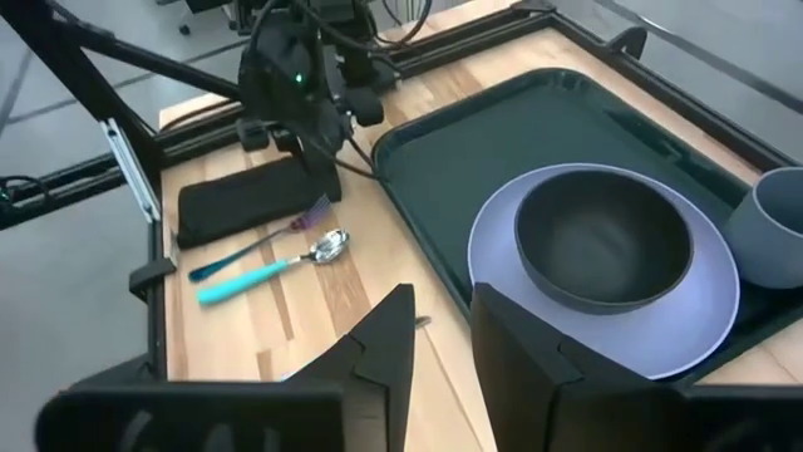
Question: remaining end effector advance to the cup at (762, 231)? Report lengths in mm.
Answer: Roughly 236 mm.

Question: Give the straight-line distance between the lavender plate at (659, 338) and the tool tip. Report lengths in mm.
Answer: Roughly 356 mm.

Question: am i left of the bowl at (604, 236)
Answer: Yes.

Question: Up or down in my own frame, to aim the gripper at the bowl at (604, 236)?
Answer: Down.

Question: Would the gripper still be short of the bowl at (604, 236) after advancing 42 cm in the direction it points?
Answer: No.

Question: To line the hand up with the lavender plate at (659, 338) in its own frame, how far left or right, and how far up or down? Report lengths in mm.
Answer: Right: 225 mm, down: 169 mm.

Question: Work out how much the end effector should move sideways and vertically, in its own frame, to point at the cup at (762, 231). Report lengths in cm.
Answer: Right: 30.3 cm, down: 7.0 cm.

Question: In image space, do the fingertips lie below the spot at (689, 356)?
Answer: No.

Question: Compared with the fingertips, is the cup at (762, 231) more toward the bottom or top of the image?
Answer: Top.

